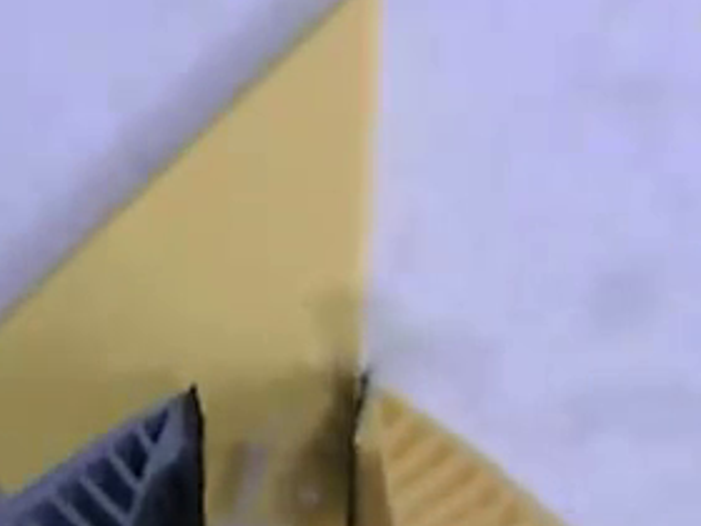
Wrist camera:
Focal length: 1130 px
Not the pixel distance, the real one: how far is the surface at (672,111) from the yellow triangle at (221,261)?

5.1 centimetres.

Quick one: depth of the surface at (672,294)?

12.7 centimetres.

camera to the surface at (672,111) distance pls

12.5 centimetres.

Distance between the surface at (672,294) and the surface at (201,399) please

5.3 centimetres.

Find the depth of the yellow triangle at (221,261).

12.2 centimetres.

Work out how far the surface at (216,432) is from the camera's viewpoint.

12.4 centimetres.

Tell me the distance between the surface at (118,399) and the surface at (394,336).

3.1 centimetres.

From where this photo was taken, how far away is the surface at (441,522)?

10.8 centimetres.

